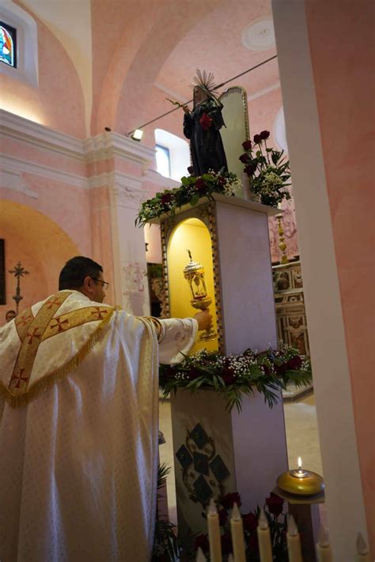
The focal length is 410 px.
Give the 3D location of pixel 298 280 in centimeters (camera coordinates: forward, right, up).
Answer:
(850, 230, 2)

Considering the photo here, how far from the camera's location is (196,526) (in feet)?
8.79

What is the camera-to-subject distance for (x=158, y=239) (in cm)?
1032

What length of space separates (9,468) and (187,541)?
1.26 meters

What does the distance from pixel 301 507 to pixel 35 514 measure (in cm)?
132

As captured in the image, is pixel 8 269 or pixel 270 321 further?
pixel 8 269

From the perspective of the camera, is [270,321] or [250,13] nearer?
[270,321]

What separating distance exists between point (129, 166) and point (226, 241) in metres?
5.86

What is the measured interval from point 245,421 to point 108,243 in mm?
5652

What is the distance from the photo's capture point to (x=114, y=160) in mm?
7766

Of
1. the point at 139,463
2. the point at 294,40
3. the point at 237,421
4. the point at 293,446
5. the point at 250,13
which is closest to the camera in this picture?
the point at 294,40

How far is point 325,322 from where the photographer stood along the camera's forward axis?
3.77 feet

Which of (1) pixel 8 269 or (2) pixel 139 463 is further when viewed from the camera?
(1) pixel 8 269

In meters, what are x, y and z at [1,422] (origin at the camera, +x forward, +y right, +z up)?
(2.20, -0.99, -0.76)

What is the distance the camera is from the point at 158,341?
2465mm

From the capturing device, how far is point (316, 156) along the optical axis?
1.18 m

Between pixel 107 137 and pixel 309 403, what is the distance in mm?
5889

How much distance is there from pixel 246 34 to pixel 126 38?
322 cm

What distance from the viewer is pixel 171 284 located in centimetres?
318

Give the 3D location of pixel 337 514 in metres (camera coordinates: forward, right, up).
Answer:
(1.14, 0.42, -0.65)

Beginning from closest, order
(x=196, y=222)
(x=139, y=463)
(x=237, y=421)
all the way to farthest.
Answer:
(x=139, y=463), (x=237, y=421), (x=196, y=222)

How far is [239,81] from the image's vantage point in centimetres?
1121

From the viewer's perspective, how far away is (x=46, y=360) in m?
2.16
